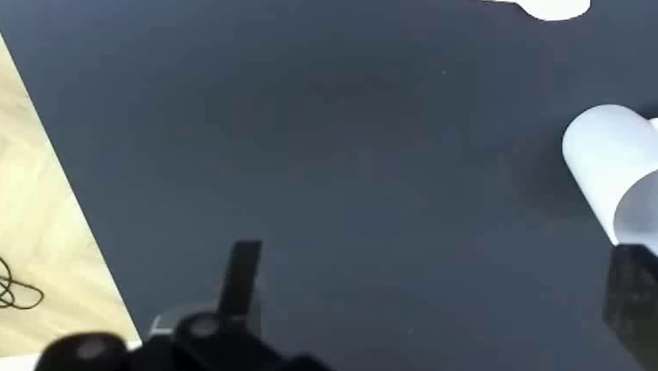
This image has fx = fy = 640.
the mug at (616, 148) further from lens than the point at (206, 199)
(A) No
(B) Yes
A
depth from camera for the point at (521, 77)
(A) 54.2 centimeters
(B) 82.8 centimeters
A
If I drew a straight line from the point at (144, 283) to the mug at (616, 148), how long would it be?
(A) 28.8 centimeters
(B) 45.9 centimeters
B
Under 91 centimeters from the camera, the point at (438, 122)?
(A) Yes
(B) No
A
